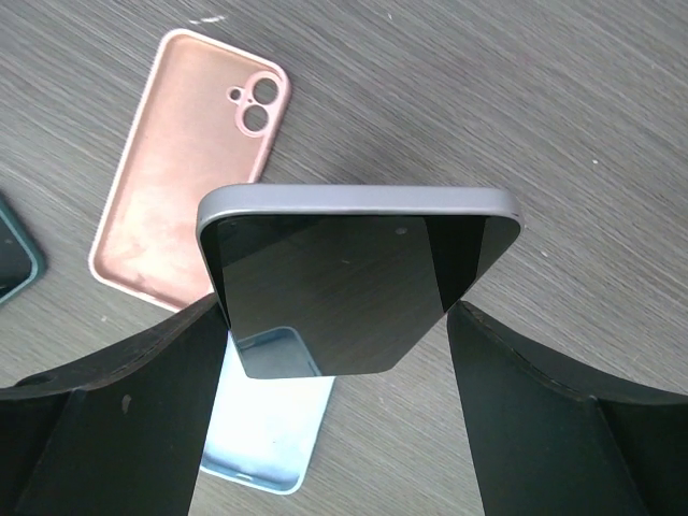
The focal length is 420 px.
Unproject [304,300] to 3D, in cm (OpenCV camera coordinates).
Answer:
(-1.2, 1.3, 12.4)

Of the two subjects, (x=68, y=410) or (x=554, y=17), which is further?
(x=554, y=17)

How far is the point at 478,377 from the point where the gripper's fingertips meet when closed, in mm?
54

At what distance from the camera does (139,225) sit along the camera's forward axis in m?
0.270

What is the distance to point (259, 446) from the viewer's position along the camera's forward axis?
278mm

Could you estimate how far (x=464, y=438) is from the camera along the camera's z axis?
277 mm

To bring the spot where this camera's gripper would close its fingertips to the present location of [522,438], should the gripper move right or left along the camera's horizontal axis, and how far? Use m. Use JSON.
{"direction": "right", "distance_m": 0.040}

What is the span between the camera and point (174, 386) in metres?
0.102

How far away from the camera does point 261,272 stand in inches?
4.13

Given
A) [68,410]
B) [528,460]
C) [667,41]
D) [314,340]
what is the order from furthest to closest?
[667,41], [314,340], [528,460], [68,410]

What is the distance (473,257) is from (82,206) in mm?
263

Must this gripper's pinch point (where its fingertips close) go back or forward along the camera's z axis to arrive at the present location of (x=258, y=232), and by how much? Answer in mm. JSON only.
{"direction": "back", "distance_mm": 61}

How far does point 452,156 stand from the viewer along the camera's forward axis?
0.853ft

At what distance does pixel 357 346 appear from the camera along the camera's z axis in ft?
0.558

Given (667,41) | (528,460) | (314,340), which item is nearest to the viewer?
(528,460)

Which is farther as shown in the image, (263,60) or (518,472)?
(263,60)

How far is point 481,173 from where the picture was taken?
260mm

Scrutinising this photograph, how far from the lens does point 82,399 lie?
0.066m

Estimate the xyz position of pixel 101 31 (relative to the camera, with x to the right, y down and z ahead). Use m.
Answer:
(-0.152, -0.141, 0.260)

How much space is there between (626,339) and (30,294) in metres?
0.391

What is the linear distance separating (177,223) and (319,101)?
0.388 ft

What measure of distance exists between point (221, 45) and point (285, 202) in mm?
220

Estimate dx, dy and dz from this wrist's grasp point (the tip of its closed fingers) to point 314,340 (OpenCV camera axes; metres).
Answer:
(-0.009, 0.013, 0.009)

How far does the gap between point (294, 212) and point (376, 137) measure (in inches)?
7.54

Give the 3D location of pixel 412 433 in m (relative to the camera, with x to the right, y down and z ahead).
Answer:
(0.044, 0.117, 0.278)

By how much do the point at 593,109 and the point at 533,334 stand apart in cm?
14.4

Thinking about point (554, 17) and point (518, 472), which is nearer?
point (518, 472)
